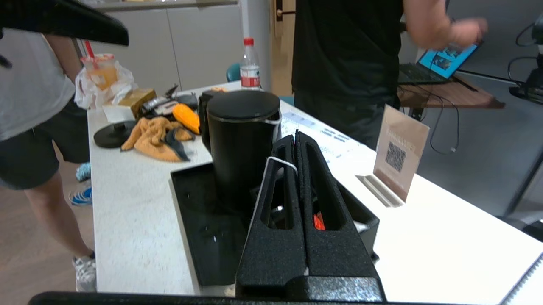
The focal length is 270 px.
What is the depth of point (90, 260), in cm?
134.3
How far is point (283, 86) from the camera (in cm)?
279.5
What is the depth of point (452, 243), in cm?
41.6
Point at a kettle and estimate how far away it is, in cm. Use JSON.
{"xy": [242, 140], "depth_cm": 41.7}
